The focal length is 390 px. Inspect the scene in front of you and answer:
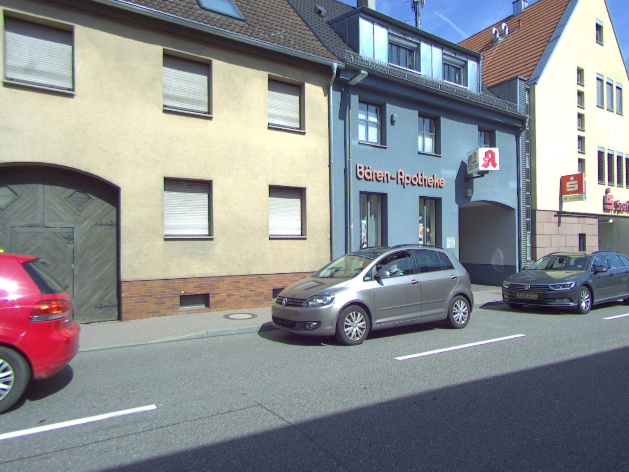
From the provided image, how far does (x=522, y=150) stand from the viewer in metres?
16.0

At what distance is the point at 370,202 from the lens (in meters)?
12.2

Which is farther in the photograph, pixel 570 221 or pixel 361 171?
pixel 570 221

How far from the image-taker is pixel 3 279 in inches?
141

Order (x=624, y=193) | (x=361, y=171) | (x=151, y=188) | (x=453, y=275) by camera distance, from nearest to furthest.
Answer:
1. (x=453, y=275)
2. (x=151, y=188)
3. (x=361, y=171)
4. (x=624, y=193)

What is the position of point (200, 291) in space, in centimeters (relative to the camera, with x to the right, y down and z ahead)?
(-256, 119, 864)

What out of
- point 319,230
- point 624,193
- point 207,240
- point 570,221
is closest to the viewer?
point 207,240

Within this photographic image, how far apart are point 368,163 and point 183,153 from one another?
5325 mm

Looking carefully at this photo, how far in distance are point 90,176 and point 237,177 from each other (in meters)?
3.07

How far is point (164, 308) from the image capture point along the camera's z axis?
8221mm

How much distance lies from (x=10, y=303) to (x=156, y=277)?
15.3 ft

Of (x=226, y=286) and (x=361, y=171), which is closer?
(x=226, y=286)

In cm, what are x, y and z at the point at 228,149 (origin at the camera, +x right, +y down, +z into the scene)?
(-203, -194, 905)

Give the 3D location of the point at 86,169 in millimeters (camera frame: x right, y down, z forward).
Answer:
(-4443, -1239, 7472)

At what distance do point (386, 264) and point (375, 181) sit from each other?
184 inches

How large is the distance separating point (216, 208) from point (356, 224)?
410 cm

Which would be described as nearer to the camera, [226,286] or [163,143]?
[163,143]

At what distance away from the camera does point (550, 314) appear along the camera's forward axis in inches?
347

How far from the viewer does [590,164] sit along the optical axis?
18.9 meters

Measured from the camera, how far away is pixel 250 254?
932 centimetres

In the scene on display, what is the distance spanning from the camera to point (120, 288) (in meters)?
7.75

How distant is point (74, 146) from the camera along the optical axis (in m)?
7.35

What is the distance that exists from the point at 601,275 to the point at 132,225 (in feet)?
37.0
